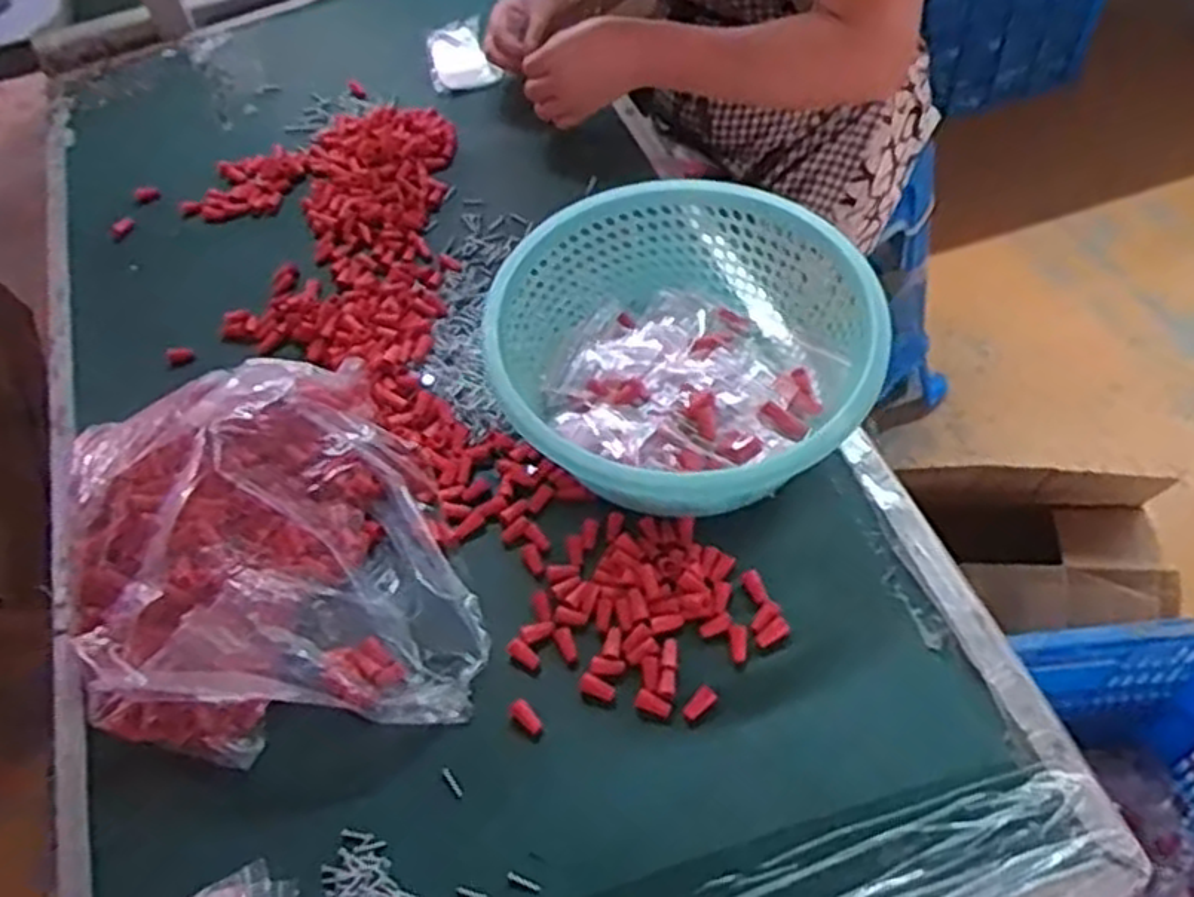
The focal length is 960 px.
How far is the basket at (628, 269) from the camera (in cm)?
71.0
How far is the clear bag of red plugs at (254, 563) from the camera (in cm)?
67.4
